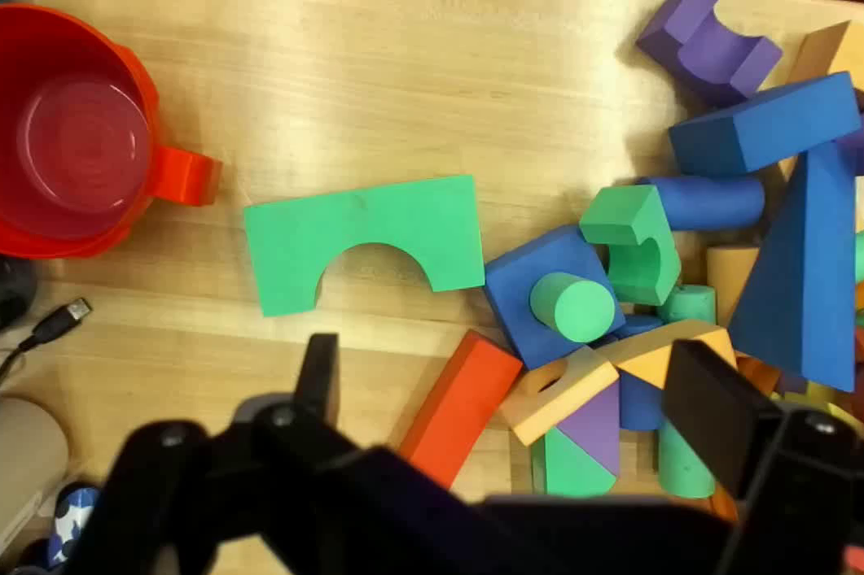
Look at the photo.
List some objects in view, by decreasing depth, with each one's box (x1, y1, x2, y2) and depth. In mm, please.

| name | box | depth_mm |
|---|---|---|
| green arch block | [531, 428, 616, 498] | 427 |
| green cylinder block | [657, 285, 716, 324] | 414 |
| red rectangular block | [398, 331, 522, 488] | 414 |
| green arch block | [580, 185, 681, 306] | 404 |
| blue rectangular block | [485, 225, 625, 369] | 402 |
| purple arch block | [637, 0, 782, 107] | 397 |
| green arch block | [244, 176, 485, 316] | 391 |
| blue triangular block | [728, 142, 855, 392] | 363 |
| green cylinder block | [530, 272, 616, 343] | 359 |
| blue rectangular block | [669, 72, 861, 176] | 357 |

